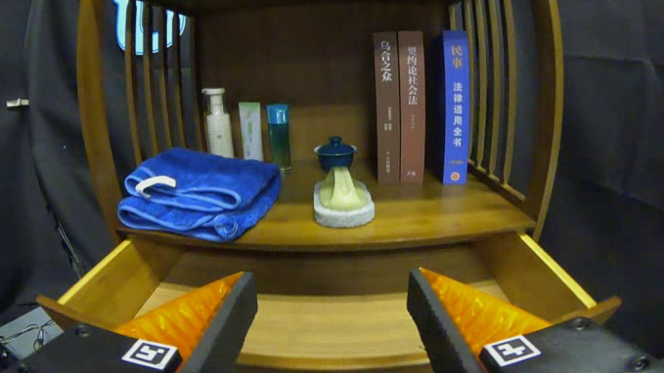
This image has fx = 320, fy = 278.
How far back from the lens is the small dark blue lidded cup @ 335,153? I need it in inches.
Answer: 21.2 inches
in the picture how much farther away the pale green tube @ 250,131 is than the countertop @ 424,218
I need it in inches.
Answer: 6.6 inches
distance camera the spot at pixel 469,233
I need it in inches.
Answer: 13.2 inches
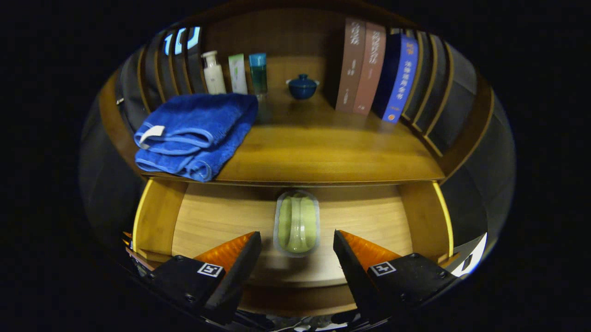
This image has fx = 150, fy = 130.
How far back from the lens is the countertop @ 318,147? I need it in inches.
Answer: 8.1 inches
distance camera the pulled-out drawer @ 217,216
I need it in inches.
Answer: 9.7 inches
